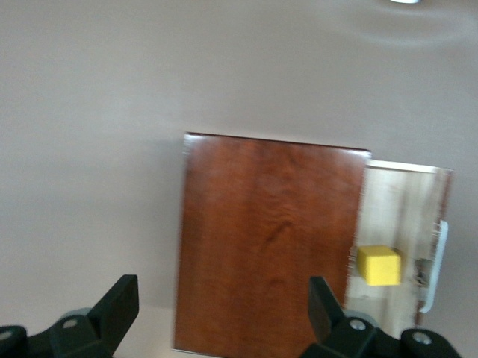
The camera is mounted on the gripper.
Operator: Left or right: which way must the jaws travel to line up with the yellow block? Reply in plain English.
Robot: Measured against the claw, the yellow block lies right.
Operator: Report the distance the yellow block lies ahead of the fingertips along the gripper's heading. Reply in plain English.
Robot: Measured along the approach axis, the fingertips are short of the yellow block by 29.2 centimetres.
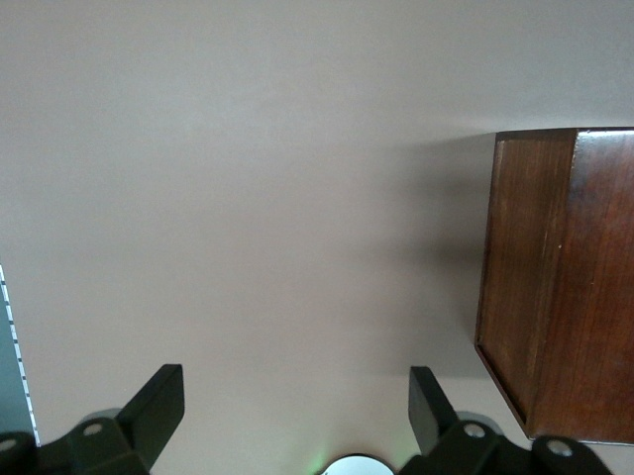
Operator: Left or right: which way must the jaws travel to line up with the block itself? Reply in plain English.
Robot: Measured against the claw, the block itself lies right.
Operator: Report the distance the block itself lies ahead of the fingertips along the gripper's heading. Reply in plain English.
Robot: Measured along the approach axis, the fingertips are short of the block itself by 23.4 centimetres.
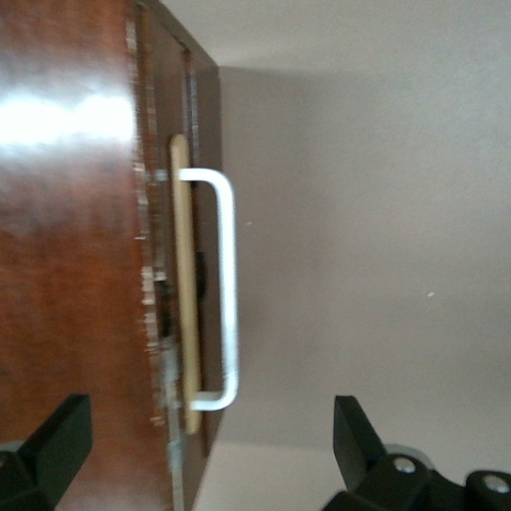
Operator: Left or right: which way must the jaws travel to line up with the white handle? Reply in plain English.
Robot: Measured against the claw, the white handle lies left.
Operator: Report the distance the white handle lies ahead of the fingertips along the gripper's heading. Reply in plain English.
Robot: Measured along the approach axis, the fingertips are short of the white handle by 12.2 centimetres.
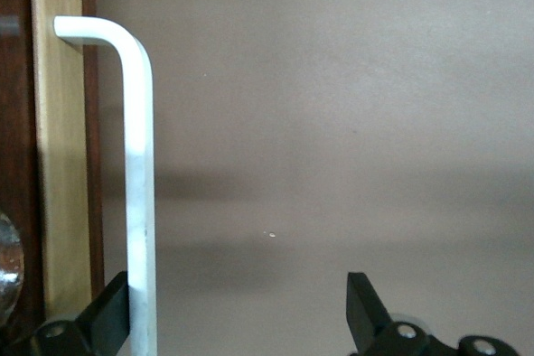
Operator: Left or right: which way must the jaws travel to line up with the white handle? Reply in plain English.
Robot: Measured against the claw, the white handle lies left.
